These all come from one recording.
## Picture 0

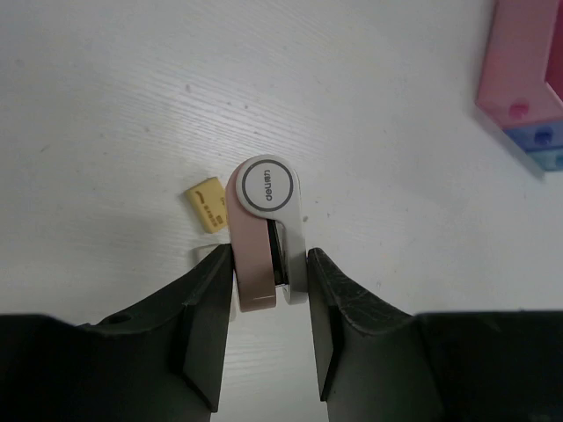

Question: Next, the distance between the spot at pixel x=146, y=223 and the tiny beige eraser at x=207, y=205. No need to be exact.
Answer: 4 cm

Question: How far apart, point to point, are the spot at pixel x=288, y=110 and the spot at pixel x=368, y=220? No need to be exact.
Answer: 12 cm

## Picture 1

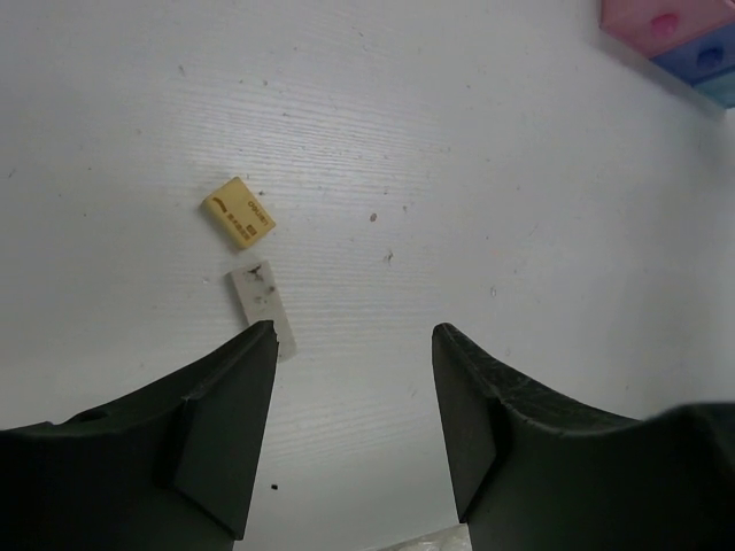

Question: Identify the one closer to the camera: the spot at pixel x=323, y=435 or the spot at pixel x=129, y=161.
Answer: The spot at pixel x=129, y=161

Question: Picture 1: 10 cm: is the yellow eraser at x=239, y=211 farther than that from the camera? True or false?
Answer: True

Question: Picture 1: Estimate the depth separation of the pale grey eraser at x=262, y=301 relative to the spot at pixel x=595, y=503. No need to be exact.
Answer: 18 cm

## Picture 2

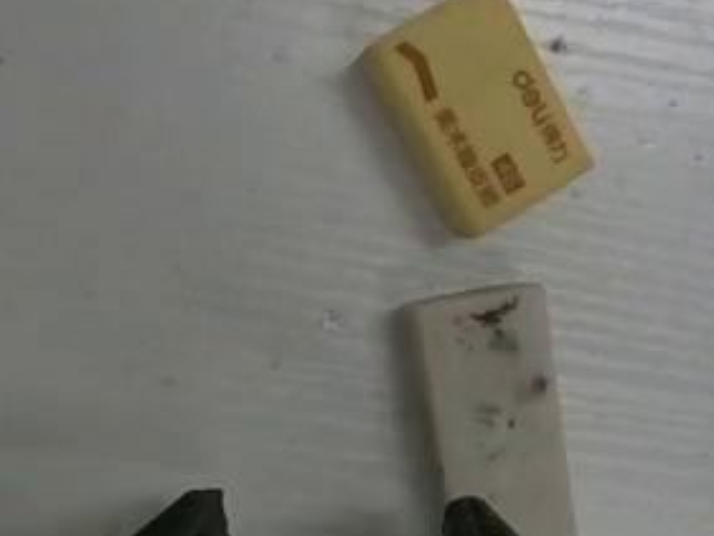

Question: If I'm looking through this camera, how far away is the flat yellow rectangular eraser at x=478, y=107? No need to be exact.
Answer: 15 cm

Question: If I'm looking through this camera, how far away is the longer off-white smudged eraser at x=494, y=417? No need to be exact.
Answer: 15 cm

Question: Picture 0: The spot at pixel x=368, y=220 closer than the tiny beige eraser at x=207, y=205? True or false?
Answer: False

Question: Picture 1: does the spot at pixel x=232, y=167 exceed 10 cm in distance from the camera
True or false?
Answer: True

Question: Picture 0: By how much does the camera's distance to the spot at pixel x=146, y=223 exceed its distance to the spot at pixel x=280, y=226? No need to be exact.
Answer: 7 cm

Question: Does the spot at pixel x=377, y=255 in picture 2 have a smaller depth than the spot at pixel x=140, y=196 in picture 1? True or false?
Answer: True

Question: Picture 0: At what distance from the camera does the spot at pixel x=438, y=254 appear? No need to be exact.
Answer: 38 cm

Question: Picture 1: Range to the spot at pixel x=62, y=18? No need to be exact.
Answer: 20 cm

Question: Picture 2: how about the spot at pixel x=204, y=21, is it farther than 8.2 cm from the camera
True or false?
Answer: True

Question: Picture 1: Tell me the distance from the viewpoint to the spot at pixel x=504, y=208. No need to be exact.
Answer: 33 cm

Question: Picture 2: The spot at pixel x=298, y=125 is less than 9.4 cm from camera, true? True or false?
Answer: False

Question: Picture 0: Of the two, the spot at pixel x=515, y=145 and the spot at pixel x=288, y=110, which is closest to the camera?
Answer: The spot at pixel x=288, y=110

